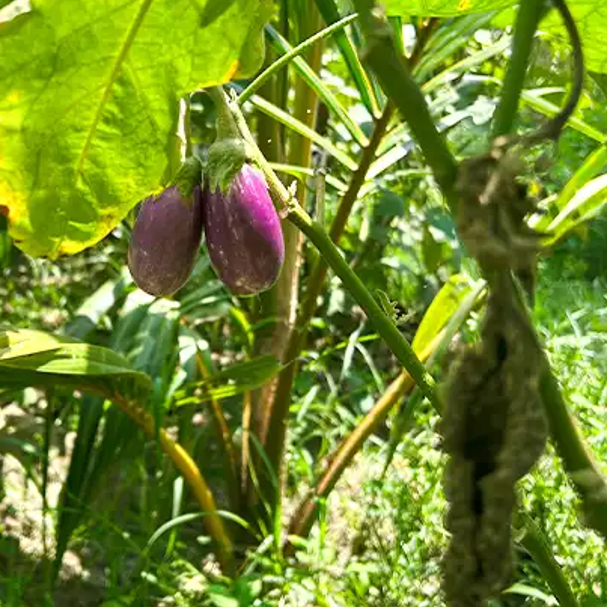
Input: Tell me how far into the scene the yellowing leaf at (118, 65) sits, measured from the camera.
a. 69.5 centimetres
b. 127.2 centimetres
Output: a
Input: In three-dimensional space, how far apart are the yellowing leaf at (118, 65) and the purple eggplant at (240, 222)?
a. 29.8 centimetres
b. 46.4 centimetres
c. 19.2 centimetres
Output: c
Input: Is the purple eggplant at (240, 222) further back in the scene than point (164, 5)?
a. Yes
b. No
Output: a
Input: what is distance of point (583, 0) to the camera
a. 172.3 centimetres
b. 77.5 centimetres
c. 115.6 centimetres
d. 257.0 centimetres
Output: b
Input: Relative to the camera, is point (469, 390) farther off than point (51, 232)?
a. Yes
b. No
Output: b
